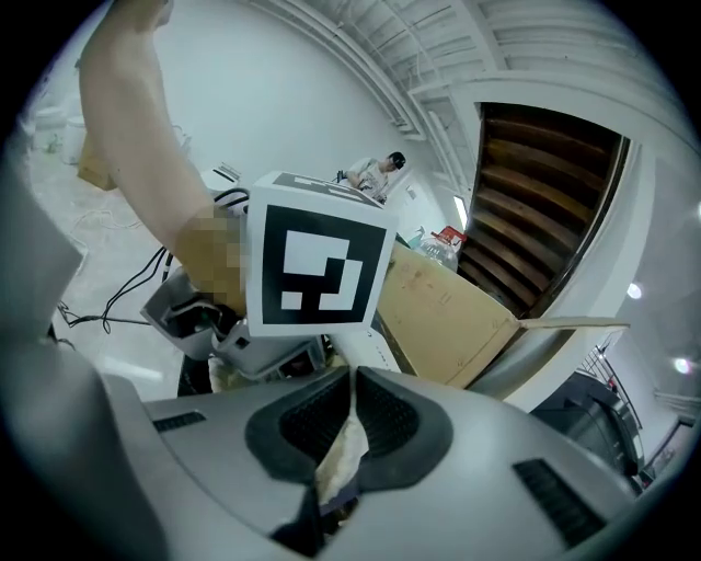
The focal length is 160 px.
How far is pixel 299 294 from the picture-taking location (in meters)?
0.074

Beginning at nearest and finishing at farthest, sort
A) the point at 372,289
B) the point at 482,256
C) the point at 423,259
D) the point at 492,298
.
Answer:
the point at 372,289, the point at 492,298, the point at 423,259, the point at 482,256

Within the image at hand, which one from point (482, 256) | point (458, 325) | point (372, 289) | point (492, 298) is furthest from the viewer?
point (482, 256)

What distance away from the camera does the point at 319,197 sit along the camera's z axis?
0.061 meters

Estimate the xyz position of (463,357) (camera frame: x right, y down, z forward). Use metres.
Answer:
(0.265, 0.177, 0.338)

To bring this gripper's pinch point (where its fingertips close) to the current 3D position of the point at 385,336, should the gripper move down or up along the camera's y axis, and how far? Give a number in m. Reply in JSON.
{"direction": "down", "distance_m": 0.106}

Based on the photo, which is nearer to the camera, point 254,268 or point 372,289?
point 254,268

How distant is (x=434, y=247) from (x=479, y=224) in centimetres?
170.7

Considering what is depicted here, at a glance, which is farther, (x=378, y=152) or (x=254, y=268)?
(x=378, y=152)

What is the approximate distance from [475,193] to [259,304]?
2.320m

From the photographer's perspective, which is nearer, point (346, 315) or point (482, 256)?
point (346, 315)

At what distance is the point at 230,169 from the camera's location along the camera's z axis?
5.059ft

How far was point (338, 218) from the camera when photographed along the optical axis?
68mm

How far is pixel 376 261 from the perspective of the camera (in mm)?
81

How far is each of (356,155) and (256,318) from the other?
2.737 metres

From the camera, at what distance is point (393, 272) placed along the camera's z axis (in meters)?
0.591

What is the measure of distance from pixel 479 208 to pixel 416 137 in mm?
1351

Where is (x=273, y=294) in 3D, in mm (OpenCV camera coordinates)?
(-36, 4, 69)

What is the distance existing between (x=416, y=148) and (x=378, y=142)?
28.44 inches

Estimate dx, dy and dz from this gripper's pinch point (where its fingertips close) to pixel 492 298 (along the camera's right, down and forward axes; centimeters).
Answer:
(32.7, -2.0, 21.1)

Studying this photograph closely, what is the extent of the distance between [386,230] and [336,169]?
2.614 m

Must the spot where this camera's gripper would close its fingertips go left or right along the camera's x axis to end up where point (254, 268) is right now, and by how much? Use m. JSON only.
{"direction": "left", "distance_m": 0.035}

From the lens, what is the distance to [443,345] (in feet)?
1.270

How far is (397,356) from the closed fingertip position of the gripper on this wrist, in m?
0.389

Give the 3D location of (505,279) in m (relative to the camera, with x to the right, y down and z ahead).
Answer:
(1.868, -0.056, 1.626)

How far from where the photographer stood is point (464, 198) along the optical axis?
7.830 ft

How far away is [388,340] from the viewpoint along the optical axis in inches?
18.97
